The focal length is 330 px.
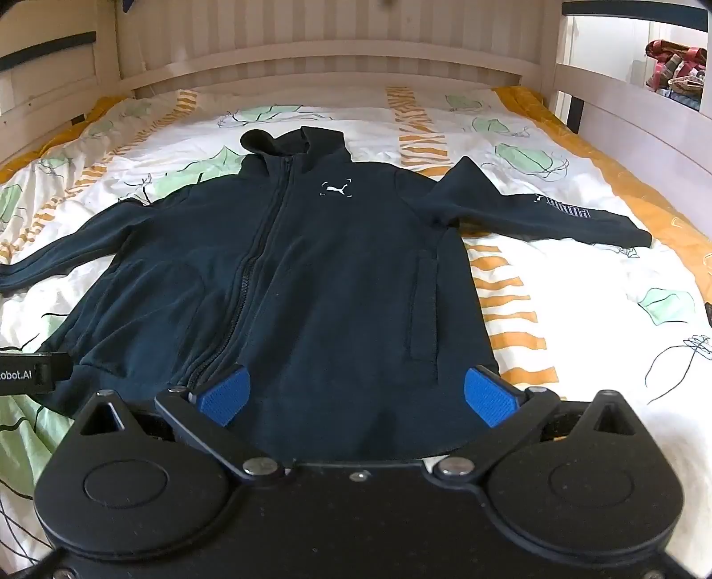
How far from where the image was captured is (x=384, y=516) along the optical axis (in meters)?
0.045

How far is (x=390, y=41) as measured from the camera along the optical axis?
944mm

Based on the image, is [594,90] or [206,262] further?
[594,90]

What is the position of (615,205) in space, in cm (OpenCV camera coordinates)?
(43.8, -15.2, 43.4)

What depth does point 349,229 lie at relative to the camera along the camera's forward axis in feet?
1.212

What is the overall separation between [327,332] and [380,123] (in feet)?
2.027

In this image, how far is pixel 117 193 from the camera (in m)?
0.494

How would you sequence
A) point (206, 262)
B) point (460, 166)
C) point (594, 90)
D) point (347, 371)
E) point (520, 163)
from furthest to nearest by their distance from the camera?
point (594, 90) > point (520, 163) > point (460, 166) > point (206, 262) > point (347, 371)

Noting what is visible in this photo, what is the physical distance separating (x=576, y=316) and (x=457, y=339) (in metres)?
0.131

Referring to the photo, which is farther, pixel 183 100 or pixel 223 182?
pixel 183 100

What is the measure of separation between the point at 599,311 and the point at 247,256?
1.174 ft

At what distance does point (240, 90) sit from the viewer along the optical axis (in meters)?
1.051

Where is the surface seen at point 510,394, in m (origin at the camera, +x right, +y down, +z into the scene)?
(0.047, 0.032, 0.093)

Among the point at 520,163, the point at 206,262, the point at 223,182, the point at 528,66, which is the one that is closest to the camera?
the point at 206,262

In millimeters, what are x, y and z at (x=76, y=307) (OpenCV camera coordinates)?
(-307, 15, 260)

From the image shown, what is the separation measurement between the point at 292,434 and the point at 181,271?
222 mm

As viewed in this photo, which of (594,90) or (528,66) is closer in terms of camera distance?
(594,90)

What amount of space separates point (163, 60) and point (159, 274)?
4.364ft

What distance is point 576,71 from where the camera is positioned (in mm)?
722

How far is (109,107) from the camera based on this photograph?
89.3cm

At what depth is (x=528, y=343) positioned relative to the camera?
0.808ft

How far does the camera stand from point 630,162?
1.940 feet

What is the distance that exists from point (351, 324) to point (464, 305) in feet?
0.314
